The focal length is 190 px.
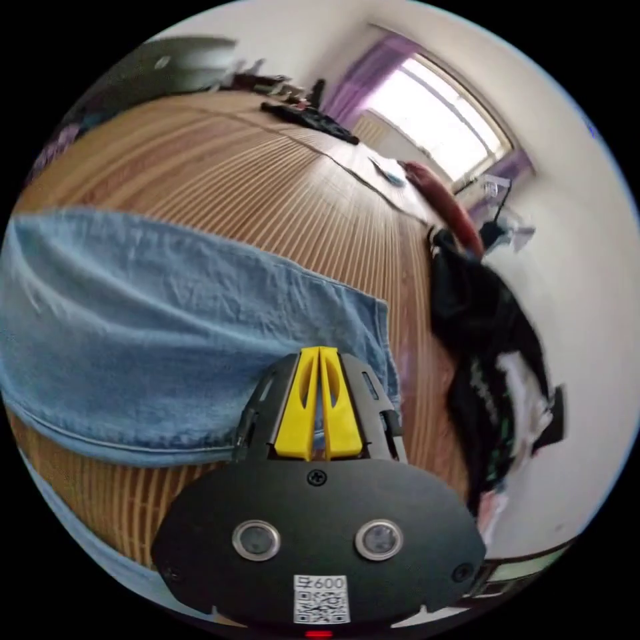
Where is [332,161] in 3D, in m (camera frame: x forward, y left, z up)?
(0.447, -0.039, 0.506)

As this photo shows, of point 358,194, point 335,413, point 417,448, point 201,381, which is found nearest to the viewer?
point 335,413

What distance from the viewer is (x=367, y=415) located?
0.230 feet

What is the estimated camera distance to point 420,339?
11.32 inches

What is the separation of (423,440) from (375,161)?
1.168 m

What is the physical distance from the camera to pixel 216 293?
14.7 cm

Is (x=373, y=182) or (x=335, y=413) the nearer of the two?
(x=335, y=413)

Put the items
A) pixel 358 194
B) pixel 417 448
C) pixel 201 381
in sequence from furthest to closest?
pixel 358 194 → pixel 417 448 → pixel 201 381

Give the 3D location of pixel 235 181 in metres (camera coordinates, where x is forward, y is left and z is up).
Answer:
(0.228, 0.134, 0.229)

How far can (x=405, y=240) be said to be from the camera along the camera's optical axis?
426 millimetres

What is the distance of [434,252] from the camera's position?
0.408m

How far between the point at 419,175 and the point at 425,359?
116.2 cm

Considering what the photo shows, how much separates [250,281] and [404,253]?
14.27 inches

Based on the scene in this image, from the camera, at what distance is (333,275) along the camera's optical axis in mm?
249

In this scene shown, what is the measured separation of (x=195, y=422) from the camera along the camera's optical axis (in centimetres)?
10.9

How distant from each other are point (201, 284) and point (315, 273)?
0.403 ft

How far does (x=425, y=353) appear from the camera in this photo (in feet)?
0.917

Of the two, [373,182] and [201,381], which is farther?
[373,182]

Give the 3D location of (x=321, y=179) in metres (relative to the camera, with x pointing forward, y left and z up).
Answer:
(0.356, -0.003, 0.339)

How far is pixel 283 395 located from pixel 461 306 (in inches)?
14.99

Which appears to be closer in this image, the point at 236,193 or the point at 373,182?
the point at 236,193

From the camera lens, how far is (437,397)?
254 millimetres

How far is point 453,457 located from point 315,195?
1.748 ft
